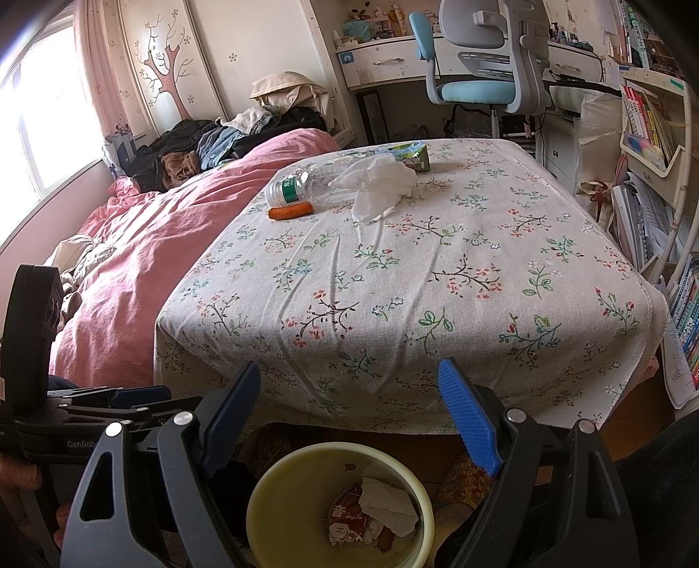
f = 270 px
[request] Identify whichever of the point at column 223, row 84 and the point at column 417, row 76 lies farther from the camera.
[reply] the point at column 223, row 84
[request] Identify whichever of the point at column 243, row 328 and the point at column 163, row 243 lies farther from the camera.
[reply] the point at column 163, row 243
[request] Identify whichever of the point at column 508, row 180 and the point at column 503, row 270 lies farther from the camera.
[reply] the point at column 508, row 180
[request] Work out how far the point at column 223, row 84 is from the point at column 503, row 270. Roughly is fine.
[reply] about 63 in
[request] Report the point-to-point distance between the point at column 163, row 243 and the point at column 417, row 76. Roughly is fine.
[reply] about 46 in
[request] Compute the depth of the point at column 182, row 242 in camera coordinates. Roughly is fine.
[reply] about 15 in
